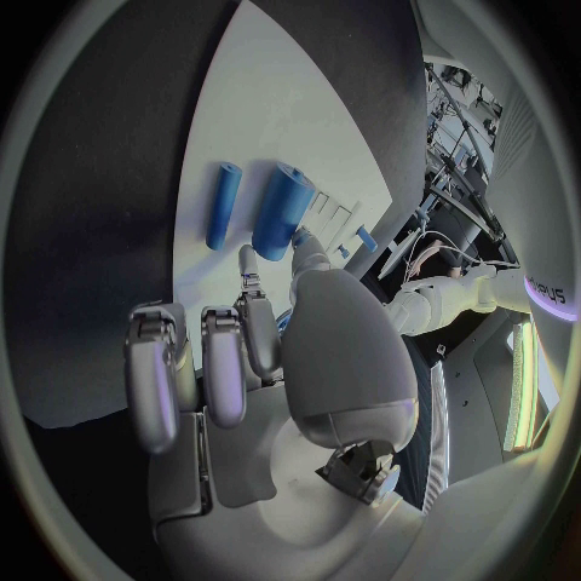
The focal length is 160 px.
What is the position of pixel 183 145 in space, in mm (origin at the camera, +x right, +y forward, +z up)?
(-58, 67, 65)

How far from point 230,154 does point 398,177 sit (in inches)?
13.01

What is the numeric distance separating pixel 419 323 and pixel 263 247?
0.396 meters

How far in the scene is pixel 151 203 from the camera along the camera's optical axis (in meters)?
0.075

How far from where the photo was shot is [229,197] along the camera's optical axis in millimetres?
89

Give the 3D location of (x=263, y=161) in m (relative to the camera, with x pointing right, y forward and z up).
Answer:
(-0.016, 0.101, 0.072)

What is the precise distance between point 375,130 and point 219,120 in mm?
173

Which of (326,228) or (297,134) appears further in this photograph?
(326,228)

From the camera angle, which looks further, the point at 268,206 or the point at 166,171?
the point at 268,206

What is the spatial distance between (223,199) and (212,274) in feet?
0.244

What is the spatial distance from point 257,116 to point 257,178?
0.037m

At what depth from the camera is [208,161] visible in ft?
0.259

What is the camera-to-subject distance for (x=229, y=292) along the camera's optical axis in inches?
7.23

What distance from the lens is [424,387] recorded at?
5.733 feet

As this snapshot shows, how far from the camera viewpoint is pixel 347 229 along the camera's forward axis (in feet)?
0.821

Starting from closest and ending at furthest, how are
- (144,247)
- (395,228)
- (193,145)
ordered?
(193,145) < (144,247) < (395,228)

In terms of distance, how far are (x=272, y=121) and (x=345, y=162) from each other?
0.098m

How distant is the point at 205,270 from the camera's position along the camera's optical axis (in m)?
0.138

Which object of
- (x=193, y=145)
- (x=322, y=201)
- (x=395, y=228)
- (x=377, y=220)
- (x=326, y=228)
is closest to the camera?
(x=193, y=145)

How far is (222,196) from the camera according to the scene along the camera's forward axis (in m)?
0.087

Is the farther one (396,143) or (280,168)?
(396,143)

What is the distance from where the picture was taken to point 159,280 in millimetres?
113

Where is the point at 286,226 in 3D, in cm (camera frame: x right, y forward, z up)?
(0.0, 11.9, 3.8)
